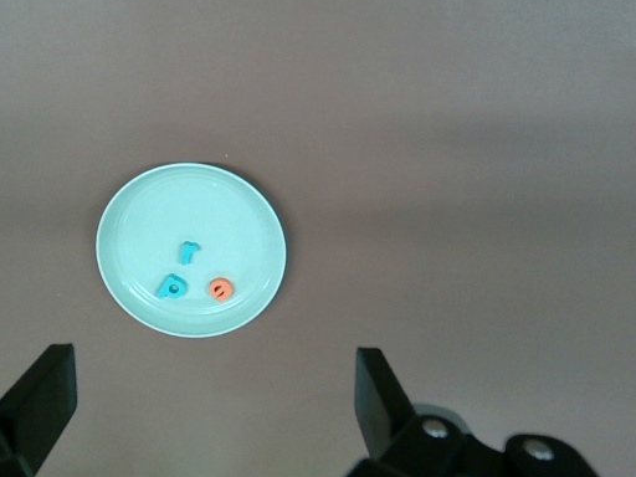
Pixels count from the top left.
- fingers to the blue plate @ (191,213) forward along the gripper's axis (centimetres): 34
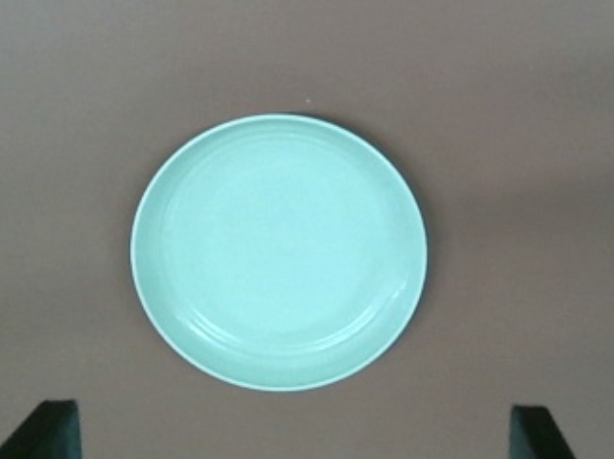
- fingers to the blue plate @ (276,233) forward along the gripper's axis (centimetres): 34
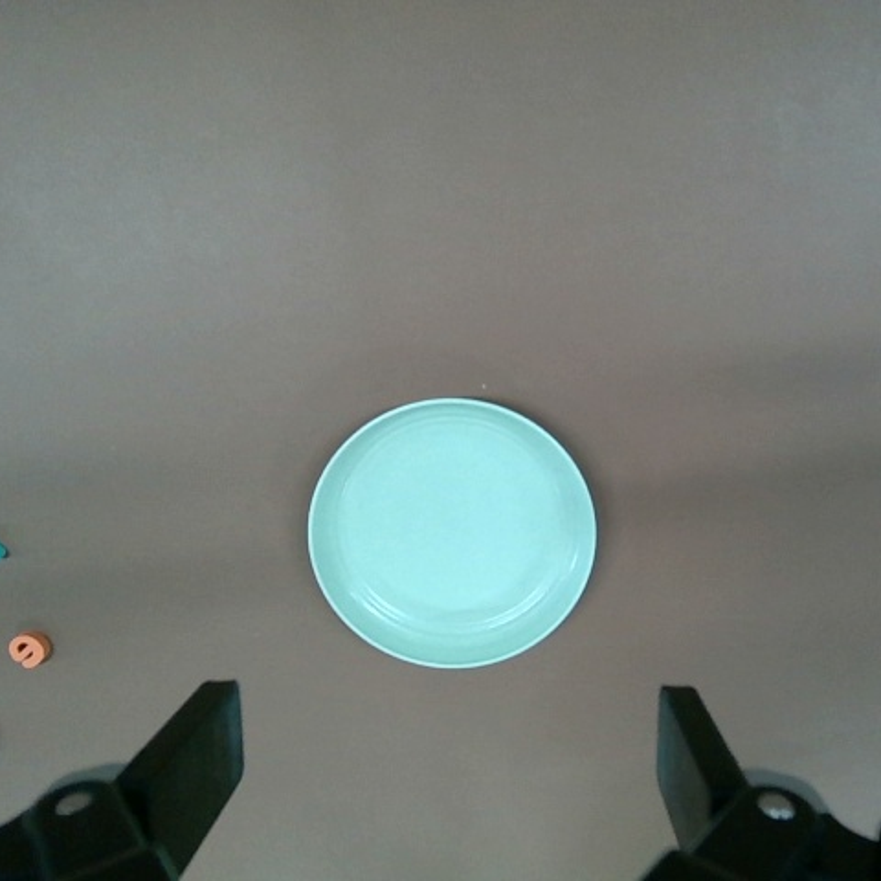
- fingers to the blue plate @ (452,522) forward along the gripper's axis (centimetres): 34
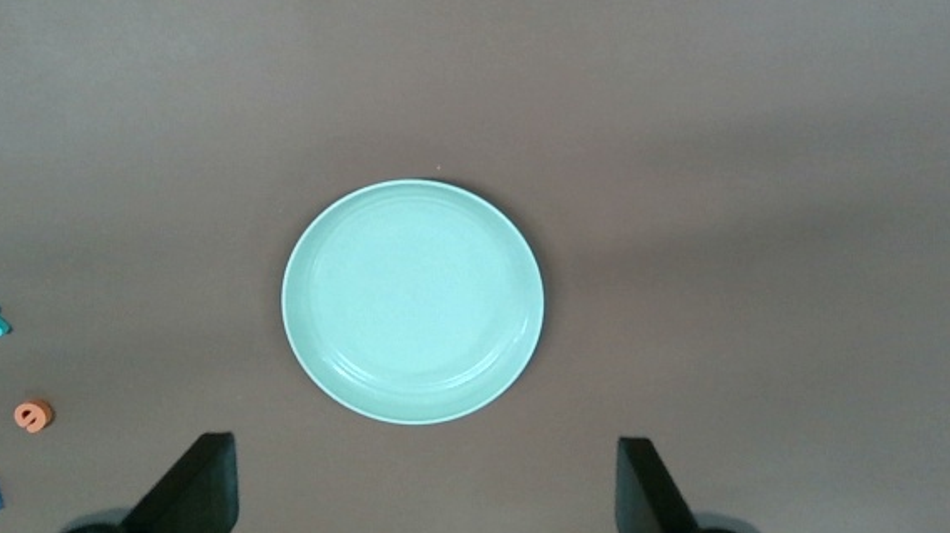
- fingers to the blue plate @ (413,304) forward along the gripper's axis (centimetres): 34
